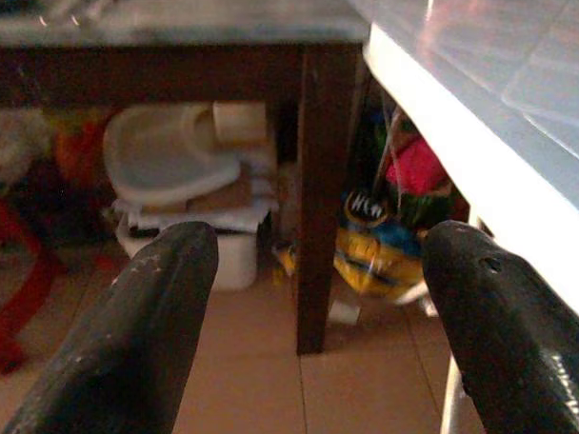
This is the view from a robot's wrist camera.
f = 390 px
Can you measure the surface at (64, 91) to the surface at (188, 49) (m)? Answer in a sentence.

The 3D distance between the surface at (64, 91) and the surface at (188, 49) comes to 0.142 metres.

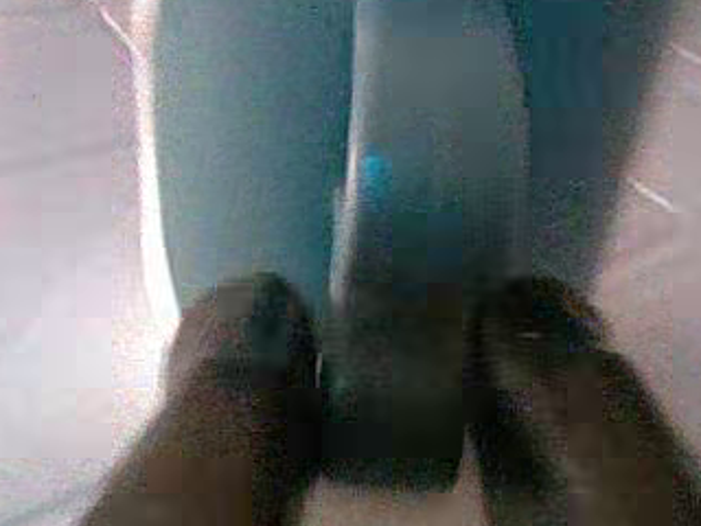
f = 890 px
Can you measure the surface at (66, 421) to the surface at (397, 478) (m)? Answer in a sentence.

The 3D distance between the surface at (66, 421) and the surface at (397, 478) comes to 0.080 metres.

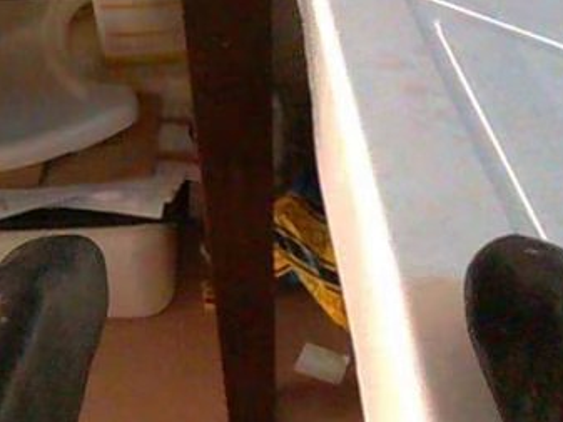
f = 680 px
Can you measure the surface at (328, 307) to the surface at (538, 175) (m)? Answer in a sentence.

The 3D distance between the surface at (328, 307) and the surface at (538, 175) comes to 0.713 metres.

